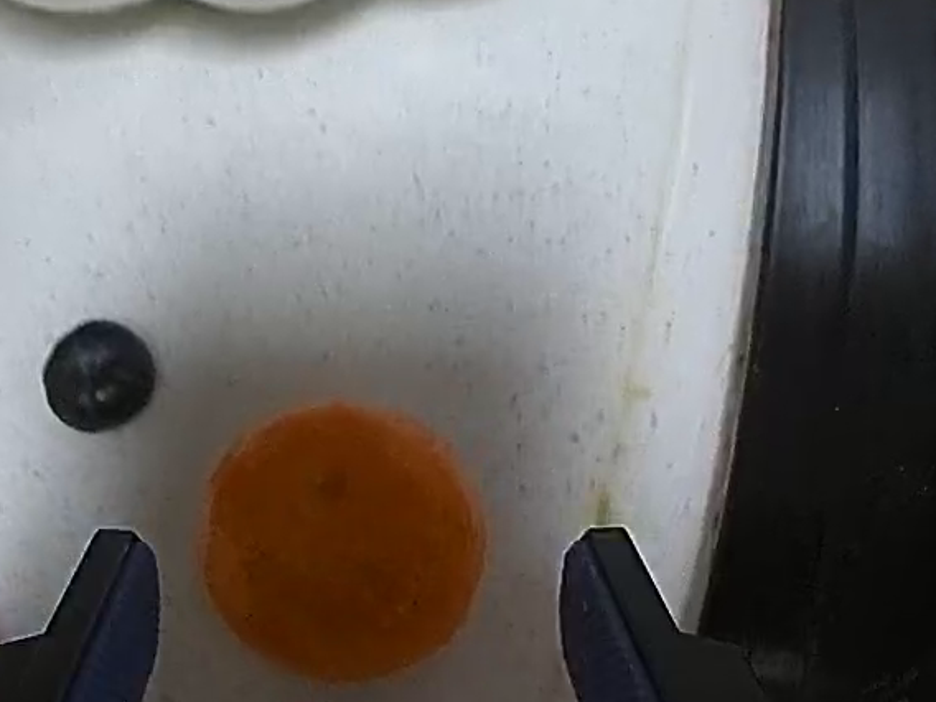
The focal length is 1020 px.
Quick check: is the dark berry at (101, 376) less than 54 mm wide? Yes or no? Yes.
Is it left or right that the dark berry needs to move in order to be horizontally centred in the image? Right.
